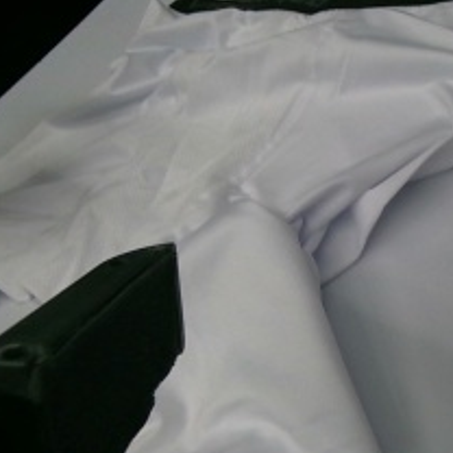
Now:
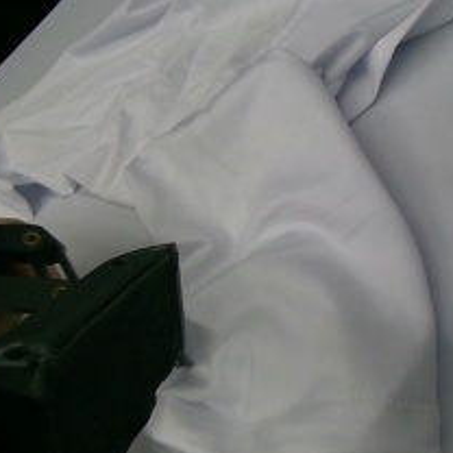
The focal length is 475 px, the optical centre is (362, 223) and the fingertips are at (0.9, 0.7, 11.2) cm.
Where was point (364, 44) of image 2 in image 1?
[351, 194]
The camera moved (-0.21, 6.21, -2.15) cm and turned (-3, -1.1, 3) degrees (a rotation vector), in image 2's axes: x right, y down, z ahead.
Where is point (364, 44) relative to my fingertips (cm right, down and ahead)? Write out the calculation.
Match in image 1: (351, 194)
Lens distortion: small
With the camera's turn undone = (351, 194) rotated by (3, 1.1, -3) degrees = (358, 169)
Shift in y = 169 - 44 = 125 px
Pixels from centre = 169 - 223 = -54 px
Depth = (focal length · move down - pixels from centre · move ahead) / shift = (475 · 6.21 - (-54) · (-2.15)) / 125 = (2949.75 - 116.1) / 125 = 2833.65 / 125 = 22.7 cm
Right of the camera = (x - centre x) · depth / focal length = (364 - 362) · 22.7 / 475 = 0.1 cm
Down from the camera = (y - centre y) · depth / focal length = (44 - 223) · 22.7 / 475 = -8.6 cm
From the fingertips = (right, down, depth) - fingertips = (0.1, -8.6, 22.7) - (0.9, 0.7, 11.2) = (-0.8, -9.3, 11.5) cm
Between the fingers? no
